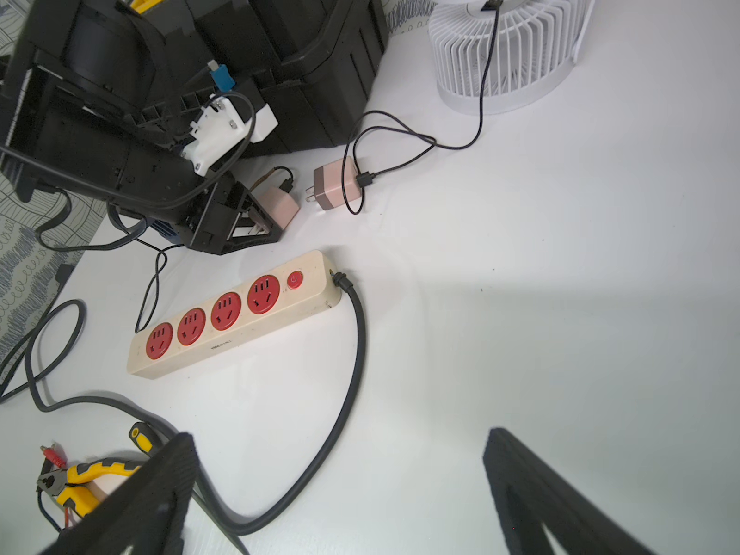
- Find the distance between the cream power strip near <234, 314> and the white desk fan near <508, 53>. Use cm. Number only.
= 33.0
- How much further from the lens than pixel <623, 398> is the cream power strip near <234, 314>? Use cm. Number only.
= 9.2
- If I'm looking through this camera, how far away is the white desk fan near <508, 53>? Use cm. Number only.
= 28.0
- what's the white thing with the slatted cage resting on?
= it's resting on the white tabletop.
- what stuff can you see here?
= power strip, fan, pink plug adapters, cables, yellow-handled tools, black box
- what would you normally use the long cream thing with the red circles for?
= plugging in several electrical devices
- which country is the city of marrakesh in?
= marrakesh is in morocco.
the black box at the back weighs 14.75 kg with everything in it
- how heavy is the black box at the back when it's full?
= it weighs 14.75 kg.
